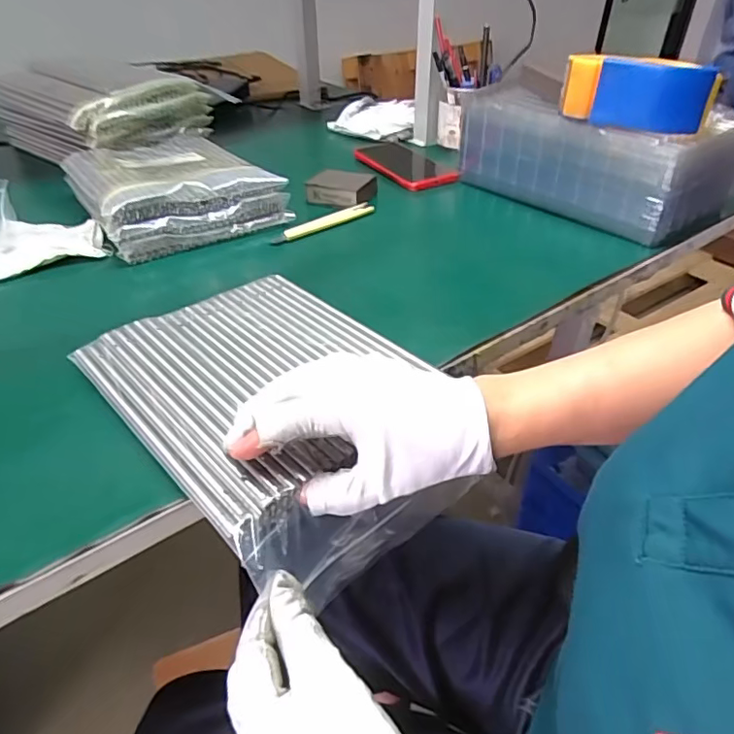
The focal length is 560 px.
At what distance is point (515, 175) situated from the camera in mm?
655

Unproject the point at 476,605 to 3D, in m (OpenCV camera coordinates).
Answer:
(0.081, 0.177, 0.417)

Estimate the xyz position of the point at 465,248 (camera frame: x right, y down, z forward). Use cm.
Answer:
(10.7, -12.9, 60.8)

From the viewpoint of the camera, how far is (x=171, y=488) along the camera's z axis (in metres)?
0.326

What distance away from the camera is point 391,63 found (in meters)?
2.116

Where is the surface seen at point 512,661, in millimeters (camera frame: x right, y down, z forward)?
(107, 216, 411)

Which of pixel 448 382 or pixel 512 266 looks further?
pixel 512 266

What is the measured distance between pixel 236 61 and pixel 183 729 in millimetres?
1218

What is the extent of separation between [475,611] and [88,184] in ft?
1.846

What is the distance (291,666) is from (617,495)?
0.561 feet

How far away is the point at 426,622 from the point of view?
42.4 cm

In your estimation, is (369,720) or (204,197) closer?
(369,720)

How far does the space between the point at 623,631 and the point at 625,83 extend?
51.8 cm

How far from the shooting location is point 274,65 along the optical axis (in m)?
1.188

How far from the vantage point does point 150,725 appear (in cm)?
40.0

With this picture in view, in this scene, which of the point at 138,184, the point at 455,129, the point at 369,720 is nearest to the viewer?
the point at 369,720

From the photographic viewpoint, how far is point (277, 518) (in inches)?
12.00

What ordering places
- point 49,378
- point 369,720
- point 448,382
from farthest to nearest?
point 49,378
point 448,382
point 369,720

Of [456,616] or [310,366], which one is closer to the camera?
[310,366]

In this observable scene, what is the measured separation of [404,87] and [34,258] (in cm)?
205.2

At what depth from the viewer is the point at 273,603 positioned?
28.3 centimetres

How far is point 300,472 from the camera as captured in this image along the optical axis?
312 millimetres

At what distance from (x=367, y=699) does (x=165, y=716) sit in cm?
22.6
